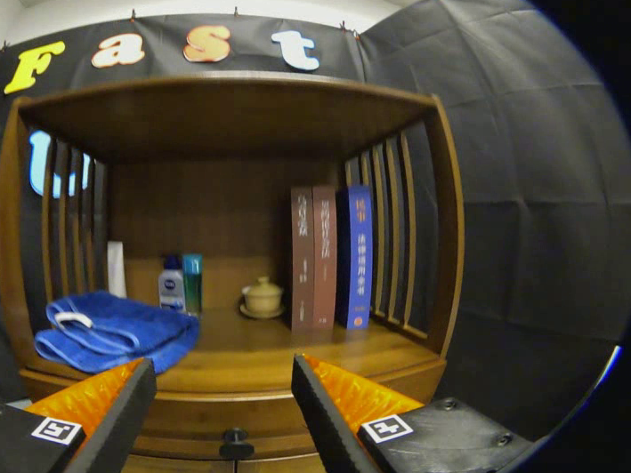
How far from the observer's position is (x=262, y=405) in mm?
249

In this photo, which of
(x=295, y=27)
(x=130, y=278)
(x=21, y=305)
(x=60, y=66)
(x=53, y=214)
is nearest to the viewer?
(x=21, y=305)

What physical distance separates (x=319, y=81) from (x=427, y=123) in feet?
0.565

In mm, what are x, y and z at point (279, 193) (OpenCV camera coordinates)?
(-75, -105, 612)

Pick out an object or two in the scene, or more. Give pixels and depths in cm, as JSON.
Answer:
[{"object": "small white-and-blue bottle", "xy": [171, 284], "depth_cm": 49.3}, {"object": "lidded ceramic cup", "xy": [262, 298], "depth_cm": 50.2}, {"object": "folded blue towel", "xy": [112, 334], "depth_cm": 25.6}, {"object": "black round knob", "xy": [235, 444], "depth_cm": 22.1}]

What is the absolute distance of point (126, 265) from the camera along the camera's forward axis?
19.97 inches

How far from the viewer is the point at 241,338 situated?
41.2cm

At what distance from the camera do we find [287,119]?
15.02 inches

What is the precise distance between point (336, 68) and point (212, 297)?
1.202m

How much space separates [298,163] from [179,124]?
316mm

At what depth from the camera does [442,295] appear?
348 millimetres

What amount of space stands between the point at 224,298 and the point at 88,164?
0.418 meters

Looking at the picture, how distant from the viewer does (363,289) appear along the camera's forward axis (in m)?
0.471

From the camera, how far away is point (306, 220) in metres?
0.462

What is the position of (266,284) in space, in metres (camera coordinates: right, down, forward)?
(-0.087, 0.100, 0.523)

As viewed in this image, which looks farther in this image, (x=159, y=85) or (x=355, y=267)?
(x=355, y=267)

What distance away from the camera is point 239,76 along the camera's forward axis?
10.14 inches

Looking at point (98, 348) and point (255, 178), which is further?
point (255, 178)
